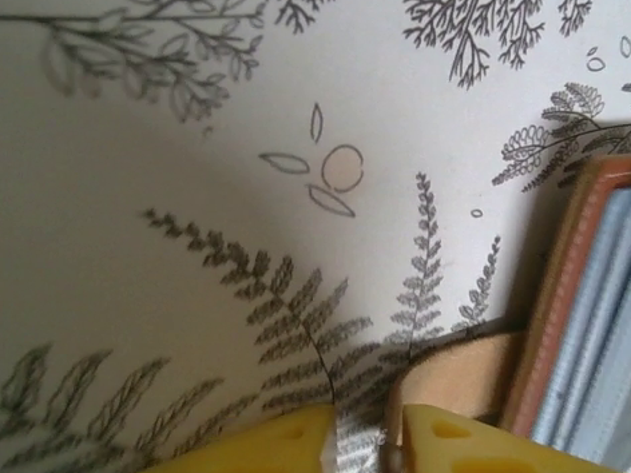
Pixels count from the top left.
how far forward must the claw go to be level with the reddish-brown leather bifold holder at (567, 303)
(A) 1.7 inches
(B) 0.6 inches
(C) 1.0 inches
C
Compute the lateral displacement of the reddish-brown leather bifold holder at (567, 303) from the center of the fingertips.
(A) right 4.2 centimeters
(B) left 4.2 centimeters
A
